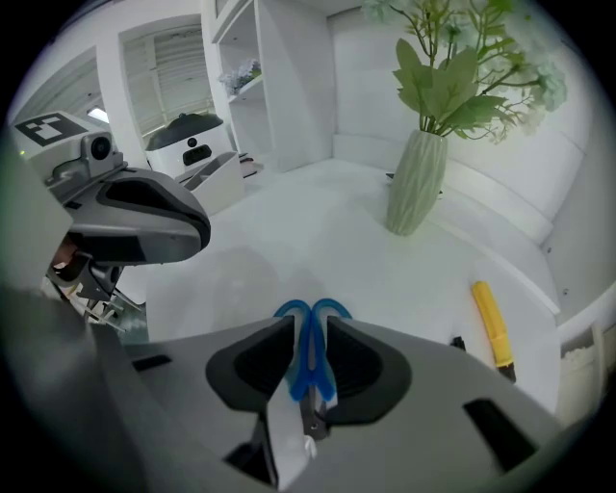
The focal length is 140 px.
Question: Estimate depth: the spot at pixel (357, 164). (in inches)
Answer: ~15.8 inches

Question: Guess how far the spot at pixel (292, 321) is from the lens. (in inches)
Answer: ~4.0 inches

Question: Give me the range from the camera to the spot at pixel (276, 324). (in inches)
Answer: ~3.6 inches

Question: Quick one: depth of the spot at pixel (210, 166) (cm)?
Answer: ~26.7 centimetres

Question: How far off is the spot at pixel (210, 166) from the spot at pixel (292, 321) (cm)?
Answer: ~36.2 centimetres

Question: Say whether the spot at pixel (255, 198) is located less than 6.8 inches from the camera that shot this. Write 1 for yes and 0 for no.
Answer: 0

